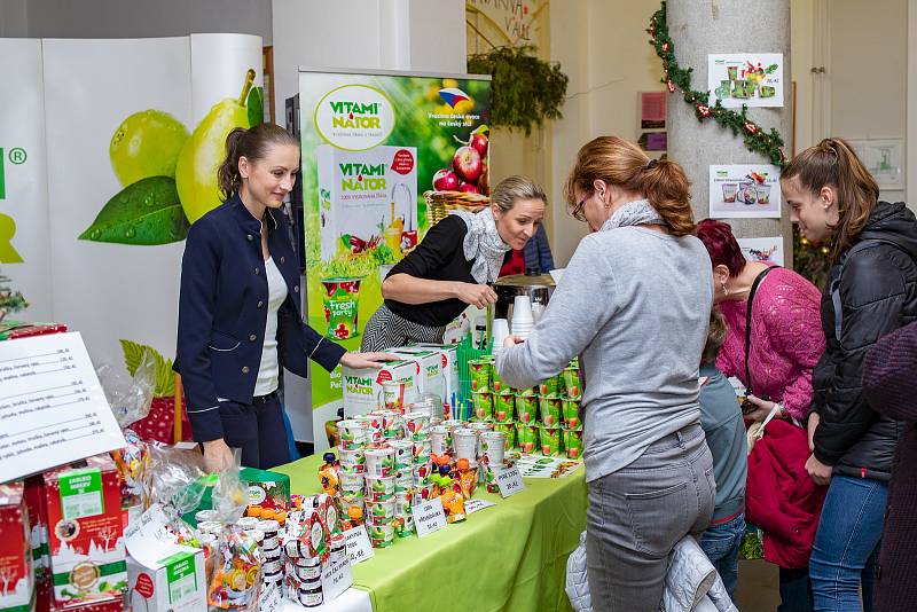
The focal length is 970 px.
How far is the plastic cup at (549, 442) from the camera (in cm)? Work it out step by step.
Edges: (550, 427), (550, 456)
Real size ≈ 8.5 cm
Size in pixels = 456 - 427 = 29 px
Depth = focal length * real size / size in pixels = 970 * 8.5 / 29 = 284.3 cm
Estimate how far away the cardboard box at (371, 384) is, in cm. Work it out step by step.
Edges: (342, 393), (418, 383)
Real size ≈ 21.8 cm
Size in pixels = sqrt((418 - 342)^2 + (393 - 383)^2) = 77 px
Depth = focal length * real size / size in pixels = 970 * 21.8 / 77 = 274.6 cm
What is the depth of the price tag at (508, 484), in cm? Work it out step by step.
Edges: (502, 468), (512, 495)
Real size ≈ 7.5 cm
Size in pixels = sqrt((512 - 502)^2 + (495 - 468)^2) = 29 px
Depth = focal length * real size / size in pixels = 970 * 7.5 / 29 = 250.9 cm
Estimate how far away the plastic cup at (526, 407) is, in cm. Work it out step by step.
Edges: (527, 395), (527, 424)
Real size ≈ 8.6 cm
Size in pixels = 424 - 395 = 29 px
Depth = focal length * real size / size in pixels = 970 * 8.6 / 29 = 287.7 cm
